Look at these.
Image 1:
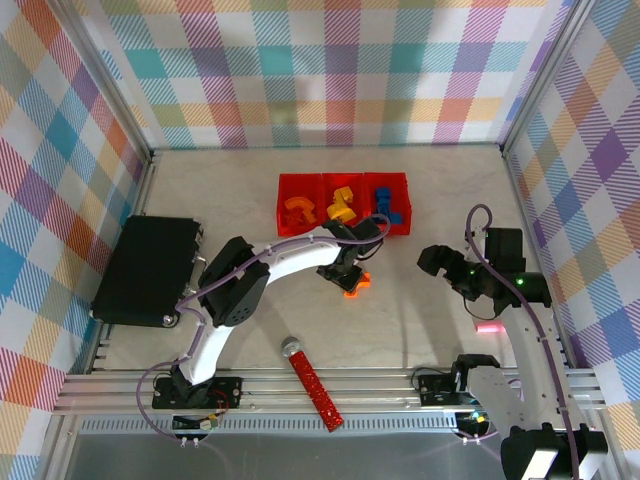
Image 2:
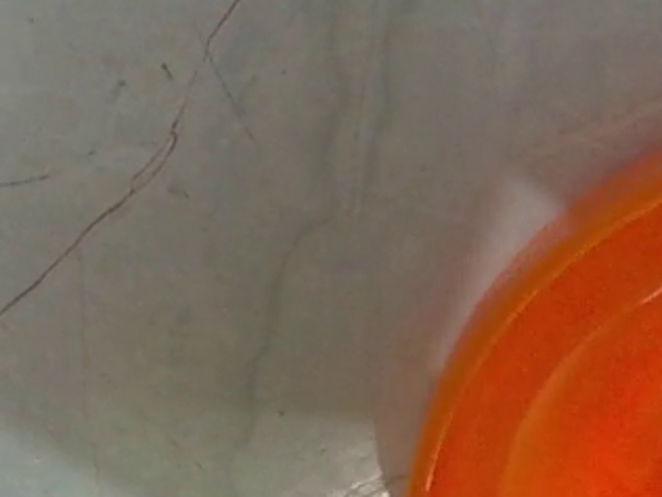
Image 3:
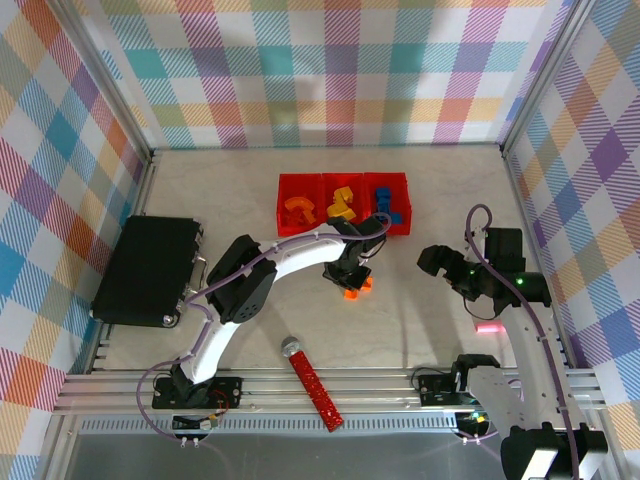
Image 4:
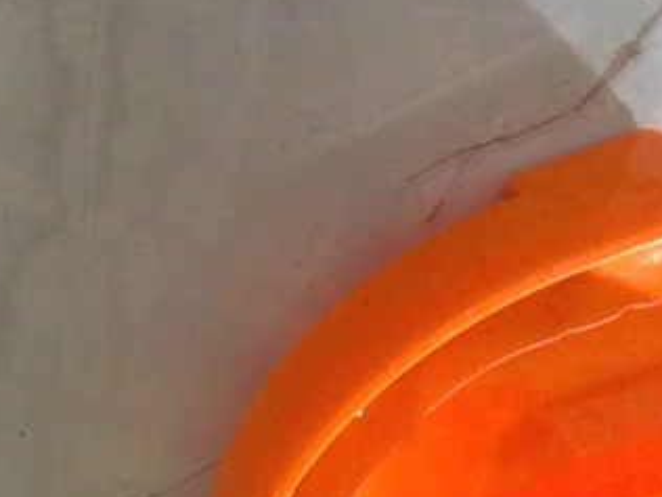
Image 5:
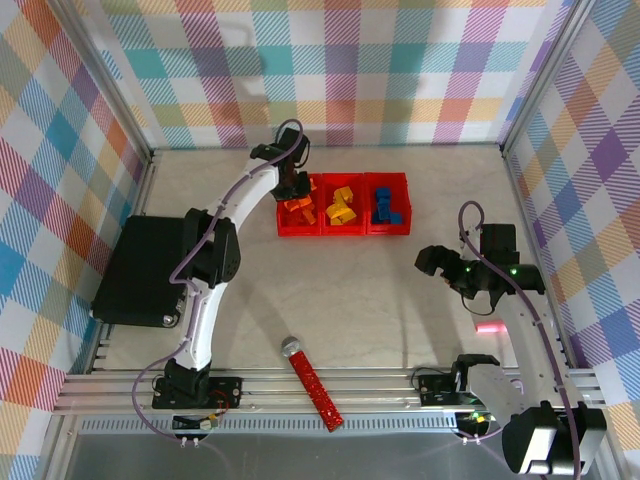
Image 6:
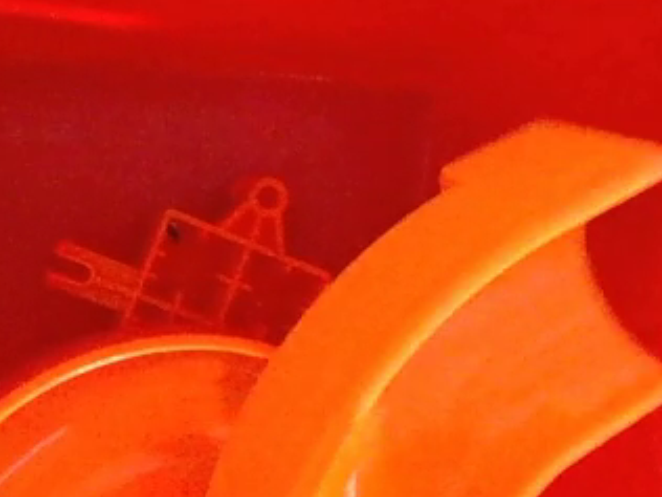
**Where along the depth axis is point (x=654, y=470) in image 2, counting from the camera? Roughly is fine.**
0.10 m

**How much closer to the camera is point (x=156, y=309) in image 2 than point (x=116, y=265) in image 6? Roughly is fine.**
0.04 m

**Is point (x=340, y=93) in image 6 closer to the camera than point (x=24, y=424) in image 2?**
no

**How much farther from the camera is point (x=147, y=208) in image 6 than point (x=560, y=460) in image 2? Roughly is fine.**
0.06 m

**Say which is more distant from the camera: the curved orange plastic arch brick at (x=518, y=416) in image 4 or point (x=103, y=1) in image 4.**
the curved orange plastic arch brick at (x=518, y=416) in image 4

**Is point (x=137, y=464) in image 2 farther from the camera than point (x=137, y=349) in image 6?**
no

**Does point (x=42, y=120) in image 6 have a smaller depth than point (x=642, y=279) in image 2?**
no

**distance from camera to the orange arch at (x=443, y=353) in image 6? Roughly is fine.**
0.10 m

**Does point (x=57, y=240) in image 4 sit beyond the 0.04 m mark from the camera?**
yes

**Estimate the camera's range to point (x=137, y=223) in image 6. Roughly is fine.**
0.15 m

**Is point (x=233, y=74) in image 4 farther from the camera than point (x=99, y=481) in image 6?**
no

